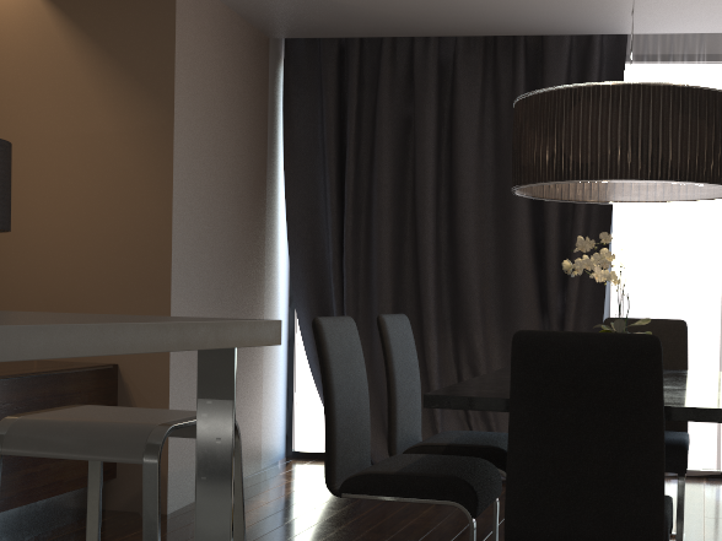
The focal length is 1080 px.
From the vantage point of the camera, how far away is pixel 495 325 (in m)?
6.33

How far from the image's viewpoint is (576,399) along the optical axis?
8.71ft

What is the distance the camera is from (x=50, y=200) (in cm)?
524

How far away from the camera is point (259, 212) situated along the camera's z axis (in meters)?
6.23

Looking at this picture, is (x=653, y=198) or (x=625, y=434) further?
(x=653, y=198)

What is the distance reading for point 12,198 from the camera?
530 centimetres

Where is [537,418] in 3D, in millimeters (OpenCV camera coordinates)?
(446, 376, 2698)

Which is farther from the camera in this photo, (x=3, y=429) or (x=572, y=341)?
(x=572, y=341)

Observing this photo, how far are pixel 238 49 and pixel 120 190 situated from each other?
1188 mm

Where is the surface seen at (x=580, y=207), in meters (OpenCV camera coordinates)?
(1.26, -0.36, 6.16)

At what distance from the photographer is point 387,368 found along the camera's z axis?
4111 millimetres

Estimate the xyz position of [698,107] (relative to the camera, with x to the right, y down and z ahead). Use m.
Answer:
(1.05, -0.51, 3.32)

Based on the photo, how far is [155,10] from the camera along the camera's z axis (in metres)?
5.09

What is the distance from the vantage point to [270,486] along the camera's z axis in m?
5.77

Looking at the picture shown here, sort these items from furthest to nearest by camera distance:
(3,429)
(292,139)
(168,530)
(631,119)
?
(292,139), (168,530), (631,119), (3,429)

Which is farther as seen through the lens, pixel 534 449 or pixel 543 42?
pixel 543 42

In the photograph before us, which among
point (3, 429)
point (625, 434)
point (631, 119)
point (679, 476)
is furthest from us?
point (679, 476)

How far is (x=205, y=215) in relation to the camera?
543 centimetres

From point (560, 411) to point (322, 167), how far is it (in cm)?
413

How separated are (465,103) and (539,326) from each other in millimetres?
1372

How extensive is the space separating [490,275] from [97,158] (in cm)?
237

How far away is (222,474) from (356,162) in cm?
481

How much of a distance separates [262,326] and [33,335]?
0.48 meters
